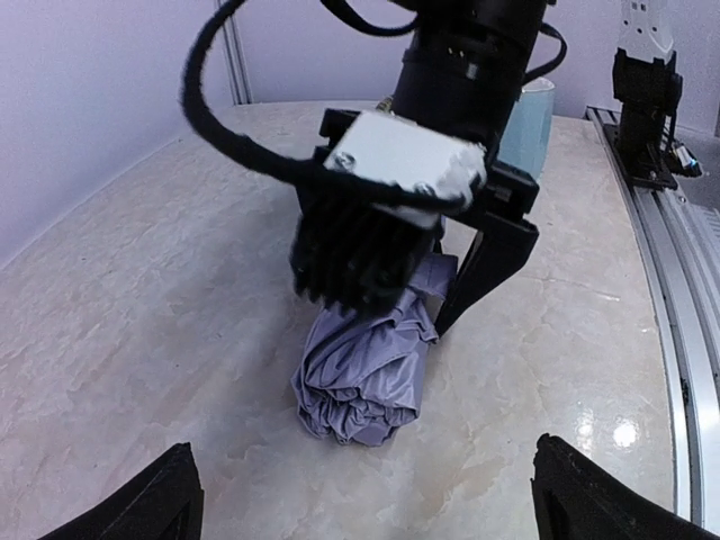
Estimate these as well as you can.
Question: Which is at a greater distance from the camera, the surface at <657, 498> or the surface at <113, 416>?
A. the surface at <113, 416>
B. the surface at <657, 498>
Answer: A

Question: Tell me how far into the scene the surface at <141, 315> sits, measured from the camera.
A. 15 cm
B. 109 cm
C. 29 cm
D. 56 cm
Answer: C

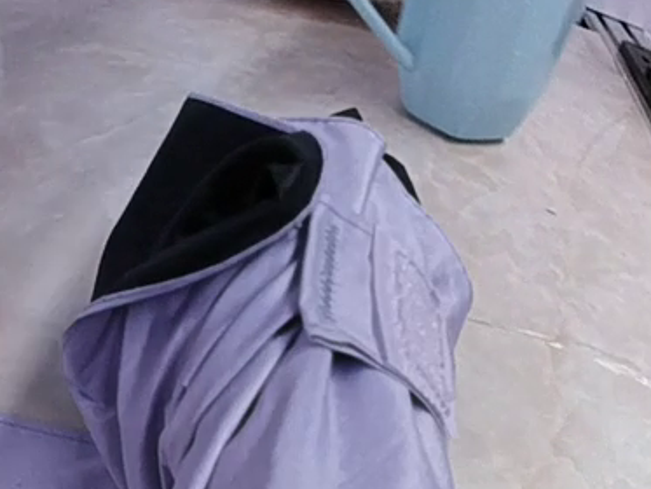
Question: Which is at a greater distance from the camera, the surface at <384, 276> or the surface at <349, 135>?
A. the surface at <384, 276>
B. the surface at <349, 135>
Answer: B

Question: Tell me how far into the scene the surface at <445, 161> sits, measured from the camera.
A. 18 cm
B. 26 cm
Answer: B

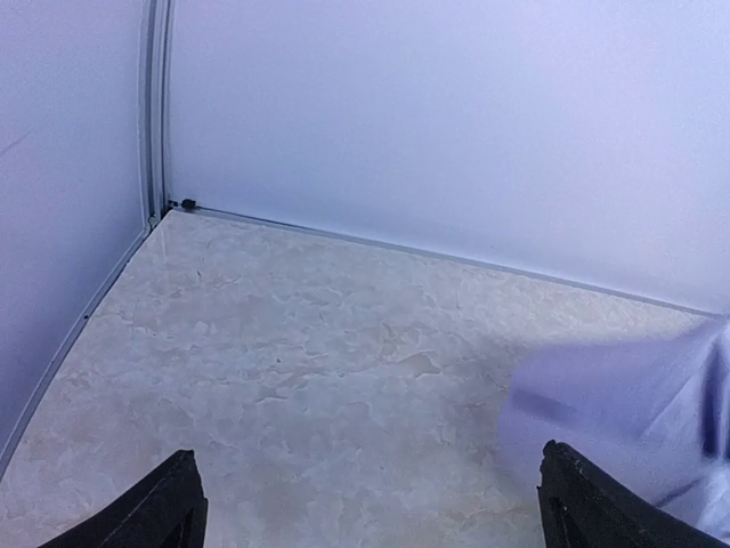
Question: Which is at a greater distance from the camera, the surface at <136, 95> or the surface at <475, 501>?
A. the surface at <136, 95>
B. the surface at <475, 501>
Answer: A

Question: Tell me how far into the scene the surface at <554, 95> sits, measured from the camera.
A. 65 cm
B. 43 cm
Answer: B

